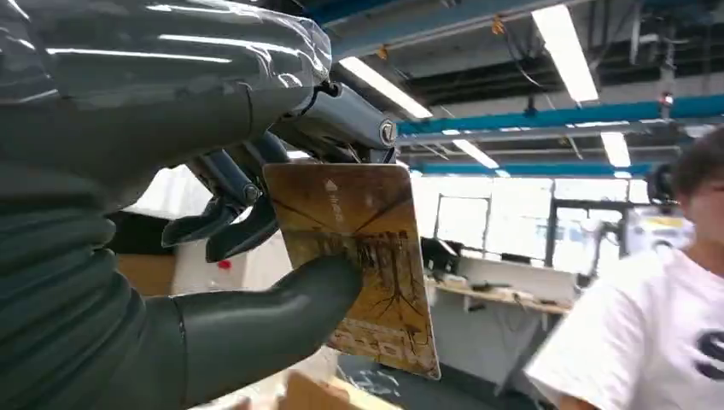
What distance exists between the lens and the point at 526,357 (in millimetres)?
2488

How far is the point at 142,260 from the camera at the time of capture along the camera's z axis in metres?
0.986

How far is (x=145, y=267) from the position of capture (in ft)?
3.249

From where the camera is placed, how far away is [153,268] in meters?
1.004

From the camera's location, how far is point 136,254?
0.975 m
